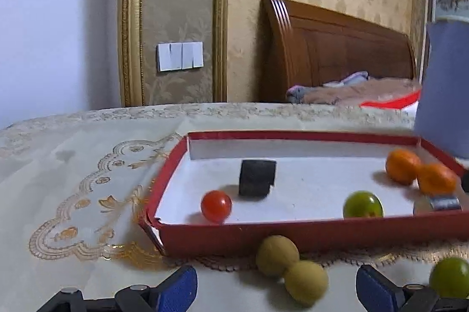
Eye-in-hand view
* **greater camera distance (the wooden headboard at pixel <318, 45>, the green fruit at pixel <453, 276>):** wooden headboard
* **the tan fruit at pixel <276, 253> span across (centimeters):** 3
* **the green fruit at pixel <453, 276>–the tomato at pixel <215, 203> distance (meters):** 0.18
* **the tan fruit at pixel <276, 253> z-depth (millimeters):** 199
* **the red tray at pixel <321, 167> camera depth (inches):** 15
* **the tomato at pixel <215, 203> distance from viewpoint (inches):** 10
